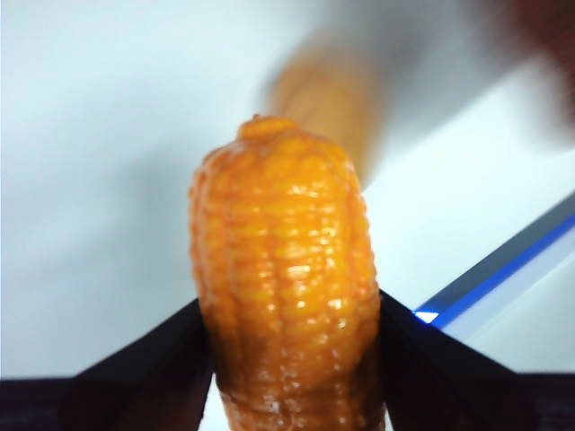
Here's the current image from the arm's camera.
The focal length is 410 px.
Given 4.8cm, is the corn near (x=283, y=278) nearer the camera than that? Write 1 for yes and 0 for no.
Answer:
0
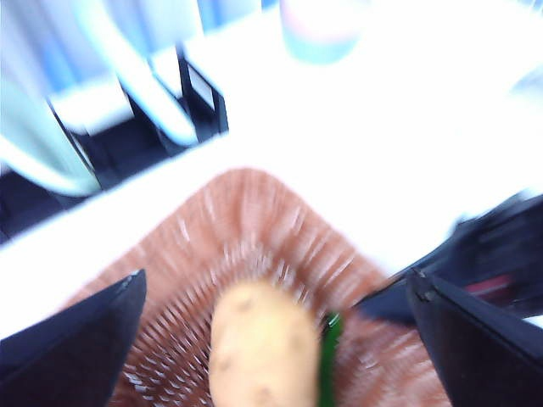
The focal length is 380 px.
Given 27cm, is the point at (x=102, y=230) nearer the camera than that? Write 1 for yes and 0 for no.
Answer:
0
